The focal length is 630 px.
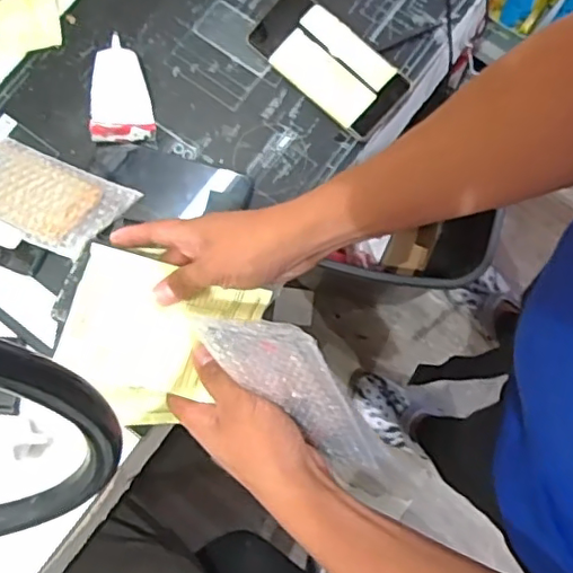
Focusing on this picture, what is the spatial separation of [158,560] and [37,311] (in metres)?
0.352

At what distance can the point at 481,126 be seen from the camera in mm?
381

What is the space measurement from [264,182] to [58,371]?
389 millimetres

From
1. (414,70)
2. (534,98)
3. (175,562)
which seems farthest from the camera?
(175,562)

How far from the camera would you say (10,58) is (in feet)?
2.027

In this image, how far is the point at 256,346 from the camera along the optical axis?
16.02 inches

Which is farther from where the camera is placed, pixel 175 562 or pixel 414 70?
pixel 175 562

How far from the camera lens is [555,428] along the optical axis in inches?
14.45

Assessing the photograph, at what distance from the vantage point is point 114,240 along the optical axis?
1.766 ft

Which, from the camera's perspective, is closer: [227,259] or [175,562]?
[227,259]

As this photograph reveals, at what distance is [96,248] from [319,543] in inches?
10.99

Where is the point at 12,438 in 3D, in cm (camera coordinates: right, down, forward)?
(-23.2, 12.8, 54.4)

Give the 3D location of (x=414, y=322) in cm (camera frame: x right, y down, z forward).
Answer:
(27.1, 7.4, 134.4)

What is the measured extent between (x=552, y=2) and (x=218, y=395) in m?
0.994

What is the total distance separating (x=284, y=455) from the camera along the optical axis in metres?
0.444

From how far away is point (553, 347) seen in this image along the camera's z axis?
0.358m

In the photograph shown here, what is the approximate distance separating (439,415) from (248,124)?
0.830 m

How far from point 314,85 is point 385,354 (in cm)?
81.5

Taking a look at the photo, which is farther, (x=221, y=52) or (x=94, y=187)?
(x=221, y=52)

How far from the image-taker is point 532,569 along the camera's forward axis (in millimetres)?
519

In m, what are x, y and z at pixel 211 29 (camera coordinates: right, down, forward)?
(-0.075, -0.258, 0.620)

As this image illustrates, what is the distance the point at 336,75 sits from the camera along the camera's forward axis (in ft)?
1.954

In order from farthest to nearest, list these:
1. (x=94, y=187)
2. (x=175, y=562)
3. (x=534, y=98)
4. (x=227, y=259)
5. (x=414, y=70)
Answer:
(x=175, y=562)
(x=414, y=70)
(x=94, y=187)
(x=227, y=259)
(x=534, y=98)
